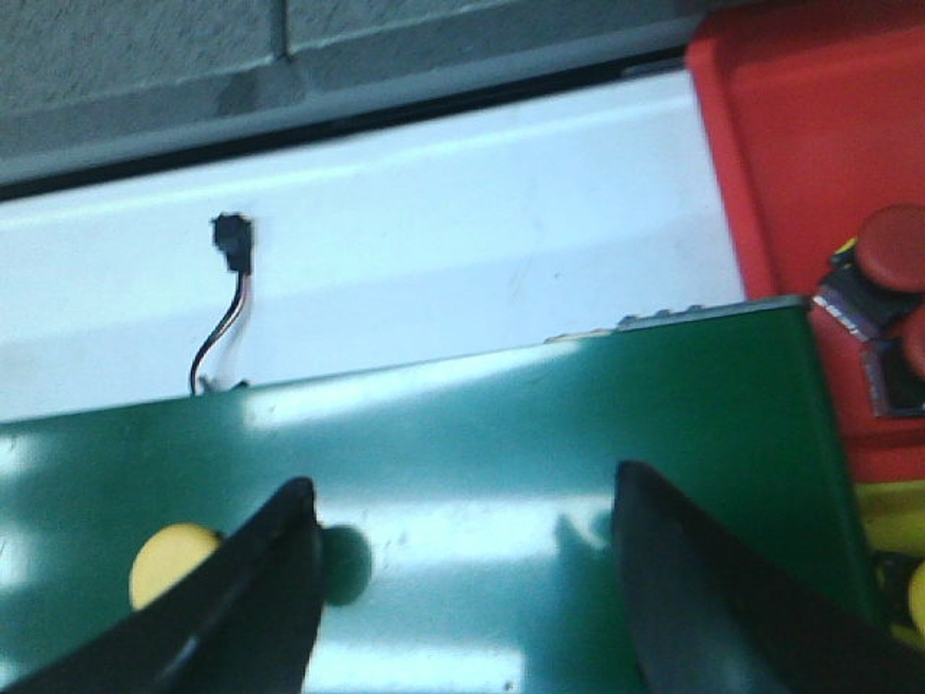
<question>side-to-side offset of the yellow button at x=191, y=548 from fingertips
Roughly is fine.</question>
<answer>left: 106 mm</answer>
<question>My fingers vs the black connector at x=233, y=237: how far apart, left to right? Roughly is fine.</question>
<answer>left: 145 mm</answer>
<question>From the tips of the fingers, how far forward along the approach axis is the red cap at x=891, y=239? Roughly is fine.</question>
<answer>about 184 mm</answer>
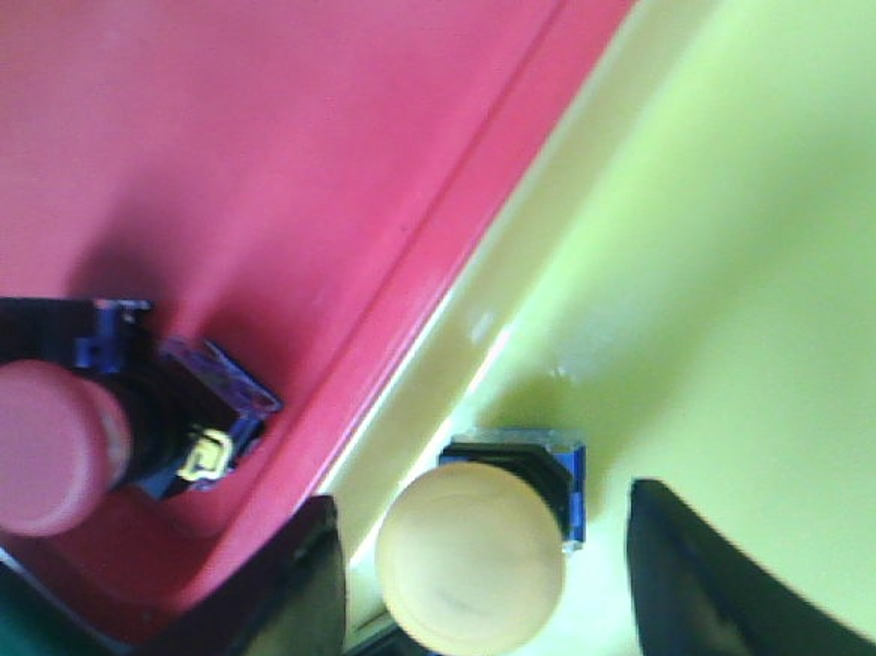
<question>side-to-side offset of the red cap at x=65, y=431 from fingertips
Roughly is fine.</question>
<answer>left: 90 mm</answer>
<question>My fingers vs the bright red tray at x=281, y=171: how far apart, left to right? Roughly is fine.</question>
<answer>left: 63 mm</answer>
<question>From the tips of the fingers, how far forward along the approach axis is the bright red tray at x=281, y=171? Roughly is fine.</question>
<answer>about 132 mm</answer>
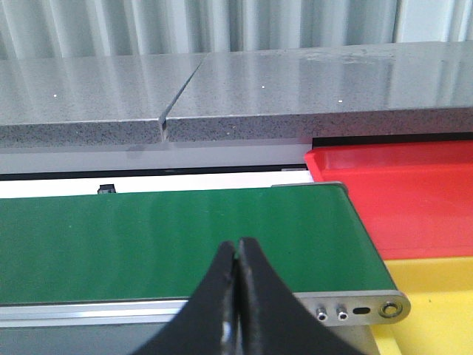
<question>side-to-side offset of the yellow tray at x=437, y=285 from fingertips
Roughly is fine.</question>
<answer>right: 180 mm</answer>
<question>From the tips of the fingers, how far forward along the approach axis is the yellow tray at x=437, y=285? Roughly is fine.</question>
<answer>about 179 mm</answer>
